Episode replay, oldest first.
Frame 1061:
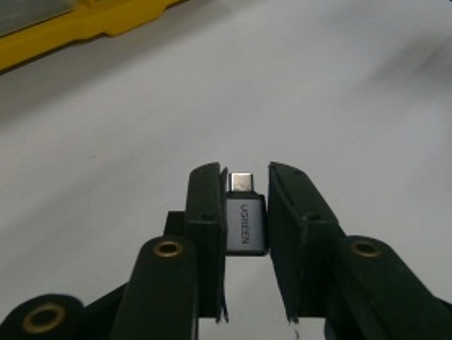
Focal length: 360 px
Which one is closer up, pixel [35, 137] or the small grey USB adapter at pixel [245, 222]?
The small grey USB adapter at pixel [245, 222]
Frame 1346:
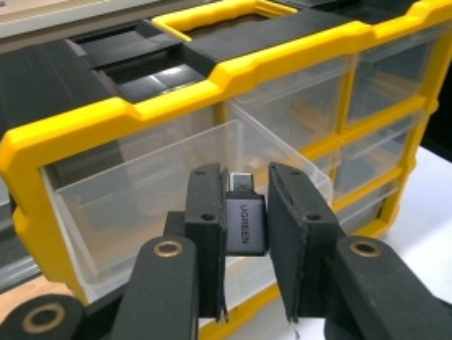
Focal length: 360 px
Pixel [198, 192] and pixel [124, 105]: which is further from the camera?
Pixel [124, 105]
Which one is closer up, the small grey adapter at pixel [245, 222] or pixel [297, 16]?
The small grey adapter at pixel [245, 222]
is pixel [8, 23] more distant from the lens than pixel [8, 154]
Yep
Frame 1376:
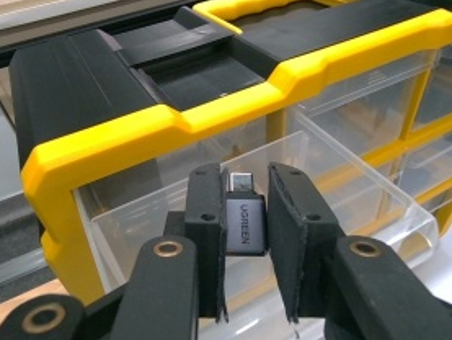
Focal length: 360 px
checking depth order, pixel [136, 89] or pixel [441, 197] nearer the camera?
Pixel [136, 89]
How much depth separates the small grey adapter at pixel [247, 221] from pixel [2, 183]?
1208 mm
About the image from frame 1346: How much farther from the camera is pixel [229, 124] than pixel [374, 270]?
150 mm
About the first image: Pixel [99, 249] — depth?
181 mm
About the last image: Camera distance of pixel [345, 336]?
71 mm
